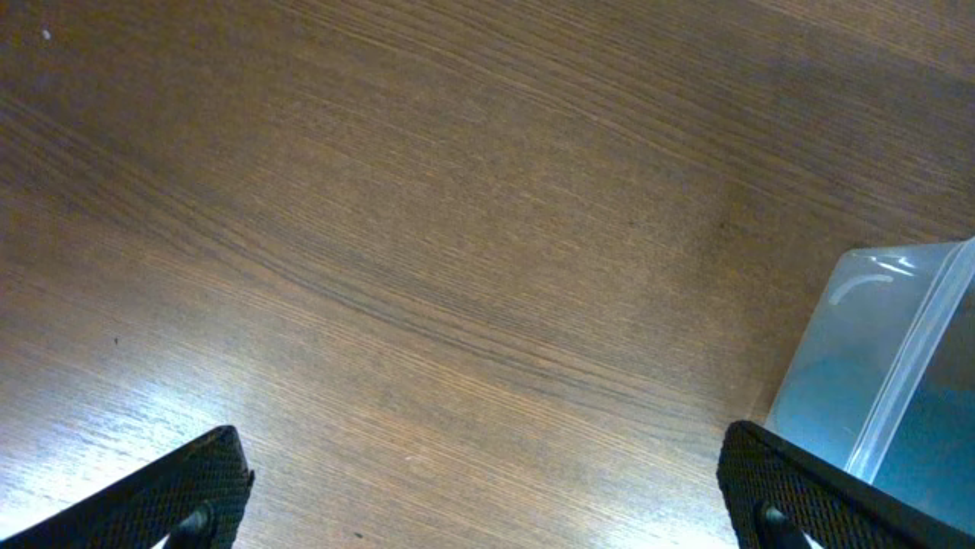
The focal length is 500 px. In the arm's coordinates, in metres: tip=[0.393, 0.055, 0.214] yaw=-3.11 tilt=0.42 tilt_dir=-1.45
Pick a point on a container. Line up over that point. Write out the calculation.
Container: pixel (875, 401)
Spot straight below the gripper: (499, 314)
Offset right in the picture: about 0.163 m
Offset up in the picture: about -0.024 m
Picture right, in the arm's axes = (cos(yaw), sin(yaw)) = (cos(-3.11), sin(-3.11)) = (-1.000, -0.032)
Picture up, in the arm's axes = (-sin(yaw), cos(yaw)) = (0.032, -1.000)
Move = offset right * picture right + offset up * picture up = 0.163 * (-1.000, -0.032) + (-0.024) * (0.032, -1.000) = (-0.164, 0.019) m
New position = tip + move = (0.393, 0.055) + (-0.164, 0.019) = (0.229, 0.074) m
Length of the move = sqrt((-0.164)^2 + 0.019^2) = 0.165 m
Already lined up (within 0.02 m)? 0.165 >= 0.02, so no
